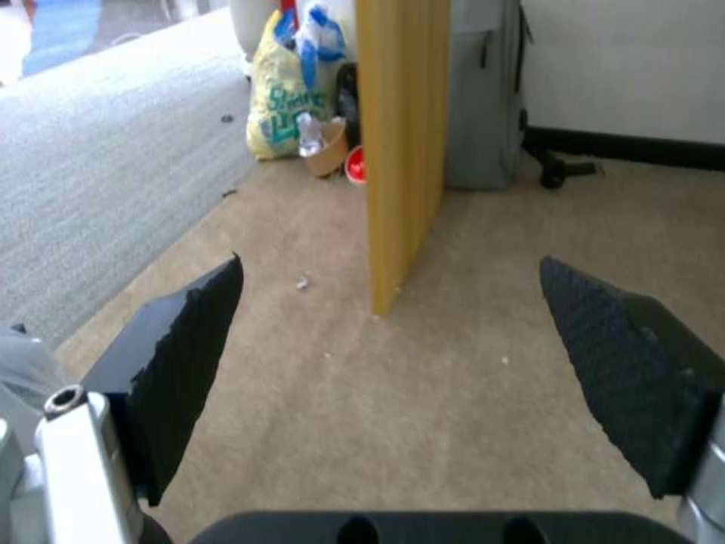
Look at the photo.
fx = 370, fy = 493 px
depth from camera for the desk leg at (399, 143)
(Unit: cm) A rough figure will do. That's 62 centimetres.
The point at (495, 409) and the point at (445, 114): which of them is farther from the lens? The point at (445, 114).
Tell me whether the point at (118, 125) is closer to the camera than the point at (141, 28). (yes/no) yes
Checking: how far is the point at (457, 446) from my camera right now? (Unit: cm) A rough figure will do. I'd estimate 51 centimetres.
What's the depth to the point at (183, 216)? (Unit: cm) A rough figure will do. Maybe 100 centimetres.
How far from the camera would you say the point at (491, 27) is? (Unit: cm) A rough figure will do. Roughly 83 centimetres.
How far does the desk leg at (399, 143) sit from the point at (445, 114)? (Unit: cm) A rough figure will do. I'd say 30 centimetres.
